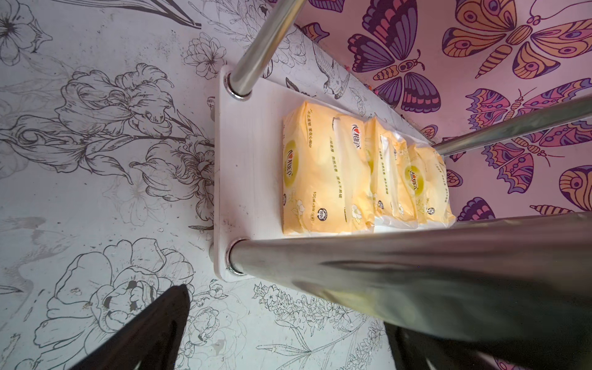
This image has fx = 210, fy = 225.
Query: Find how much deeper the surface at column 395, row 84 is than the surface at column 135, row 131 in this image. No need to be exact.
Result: I'd say 12 inches.
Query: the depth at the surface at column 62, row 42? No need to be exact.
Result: The camera is 8 inches from the surface at column 62, row 42.
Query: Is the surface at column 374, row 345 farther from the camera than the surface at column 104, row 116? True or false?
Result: True.
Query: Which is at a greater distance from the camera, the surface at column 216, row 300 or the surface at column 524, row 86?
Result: The more distant is the surface at column 524, row 86.
